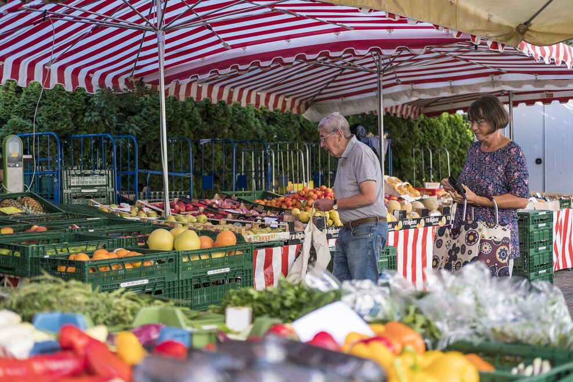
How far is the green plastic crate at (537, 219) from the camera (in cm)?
680.9
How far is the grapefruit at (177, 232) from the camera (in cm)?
433.2
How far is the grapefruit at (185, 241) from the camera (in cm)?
406.2
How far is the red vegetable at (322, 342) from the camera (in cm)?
175.7
